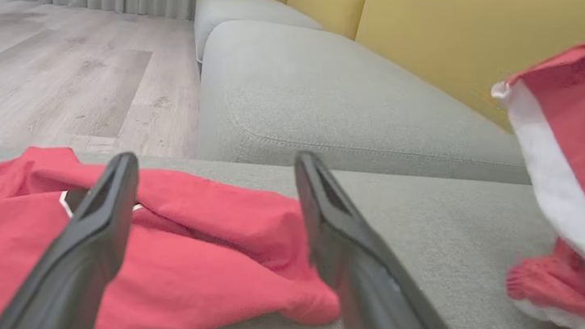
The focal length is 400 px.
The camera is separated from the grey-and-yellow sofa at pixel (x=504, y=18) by 952 mm.
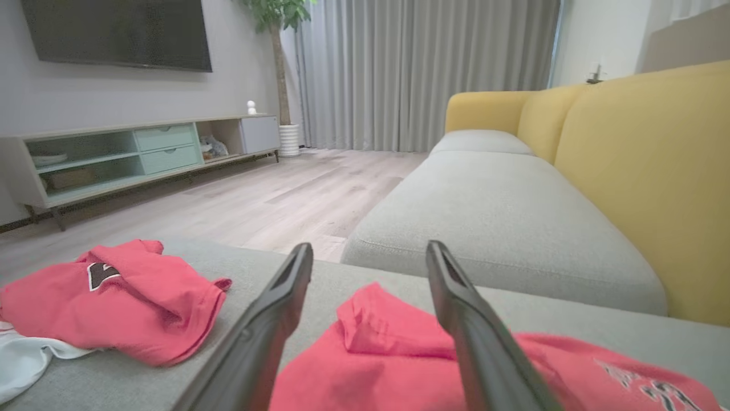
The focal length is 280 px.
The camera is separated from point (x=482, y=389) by 59 mm.
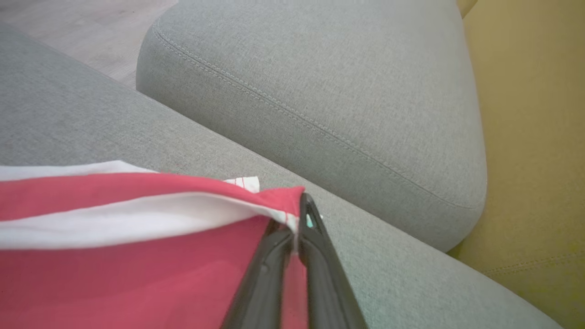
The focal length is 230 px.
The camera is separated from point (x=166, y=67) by 275 mm.
